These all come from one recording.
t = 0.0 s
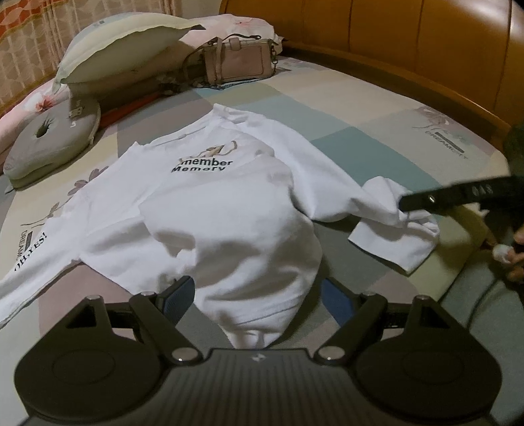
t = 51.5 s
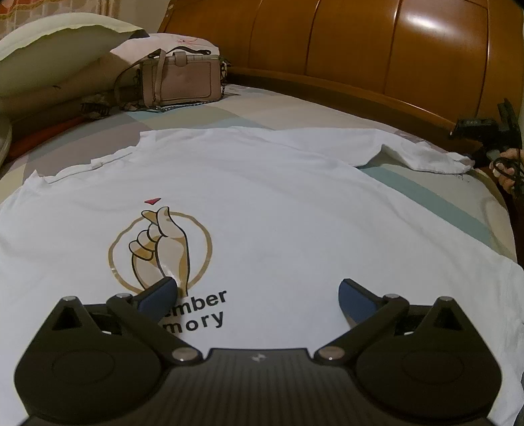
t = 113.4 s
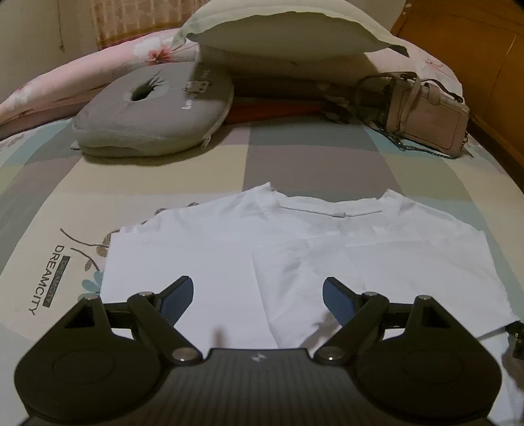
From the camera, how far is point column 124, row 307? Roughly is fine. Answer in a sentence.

I'd estimate 9 cm.

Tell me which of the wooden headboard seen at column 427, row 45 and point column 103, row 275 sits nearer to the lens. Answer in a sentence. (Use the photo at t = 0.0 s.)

Point column 103, row 275 is closer.

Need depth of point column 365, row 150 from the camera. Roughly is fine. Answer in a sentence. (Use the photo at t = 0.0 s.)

Its depth is about 38 cm.

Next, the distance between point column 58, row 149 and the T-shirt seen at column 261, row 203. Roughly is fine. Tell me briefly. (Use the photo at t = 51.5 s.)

~38 cm

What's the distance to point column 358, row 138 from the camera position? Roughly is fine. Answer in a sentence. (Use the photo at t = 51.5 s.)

Its depth is about 35 cm.

